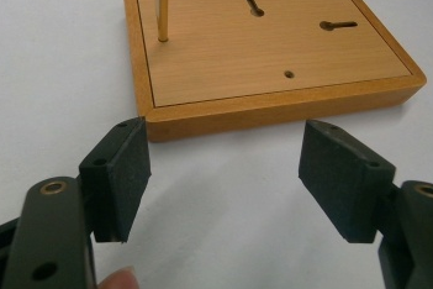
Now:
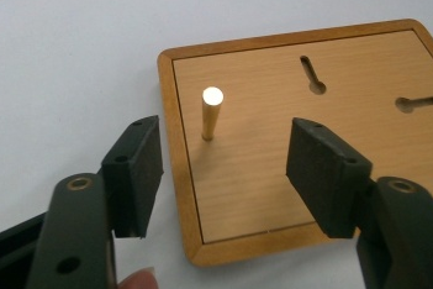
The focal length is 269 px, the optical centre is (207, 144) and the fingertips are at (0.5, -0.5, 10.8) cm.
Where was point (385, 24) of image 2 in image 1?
out of view
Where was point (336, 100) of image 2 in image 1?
[272, 21]
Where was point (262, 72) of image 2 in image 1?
[211, 1]
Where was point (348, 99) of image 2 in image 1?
[281, 20]
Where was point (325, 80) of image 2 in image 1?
[263, 8]
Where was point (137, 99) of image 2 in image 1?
[105, 28]
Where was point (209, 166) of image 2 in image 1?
[164, 58]
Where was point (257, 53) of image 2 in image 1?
out of view
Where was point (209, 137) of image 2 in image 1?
[163, 39]
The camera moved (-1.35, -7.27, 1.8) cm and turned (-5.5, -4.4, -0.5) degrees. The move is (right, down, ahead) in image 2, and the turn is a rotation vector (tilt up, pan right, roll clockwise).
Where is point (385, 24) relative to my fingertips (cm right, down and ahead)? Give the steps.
Match in image 1: out of view, so can't triangulate
Estimated depth ≈ 16.9 cm
Right of the camera ≈ 11.3 cm
Down from the camera ≈ -7.7 cm
Offset = (right, down, depth) - fingertips = (11.3, -7.7, 16.9) - (0.5, -0.5, 10.8) = (10.8, -7.2, 6.1) cm
Between the fingers? no
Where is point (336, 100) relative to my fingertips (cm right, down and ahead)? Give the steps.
Match in image 1: (272, 21)
Lens distortion: small
Corrected for the turn = (272, 21) rotated by (5.5, 4.4, 0.5) degrees = (300, -14)
Shift in y = -14 - 100 = -114 px
Pixels from centre = -14 - 144 = -158 px
Depth = (focal length · move down - pixels from centre · move ahead) / shift = (269 · (-7.27) - (-158) · 1.8) / (-114) = (-1955.63 - (-284.4)) / (-114) = -1671.23 / (-114) = 14.7 cm
Right of the camera = (x - centre x) · depth / focal length = (336 - 207) · 14.7 / 269 = 7.0 cm
Down from the camera = (y - centre y) · depth / focal length = (100 - 144) · 14.7 / 269 = -2.4 cm
Offset = (right, down, depth) - fingertips = (7.0, -2.4, 14.7) - (0.5, -0.5, 10.8) = (6.5, -1.9, 3.9) cm
Between the fingers? no
